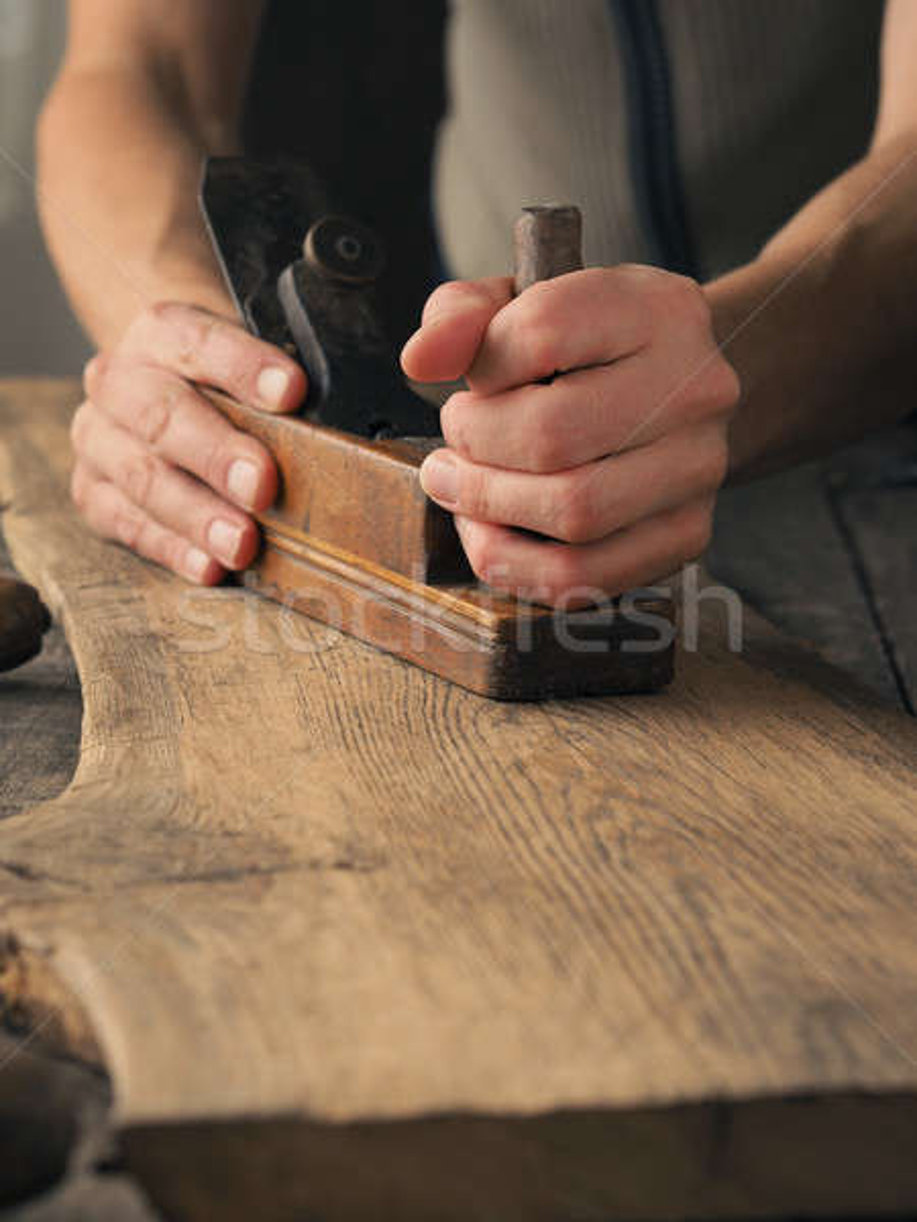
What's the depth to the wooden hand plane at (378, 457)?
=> 58 cm
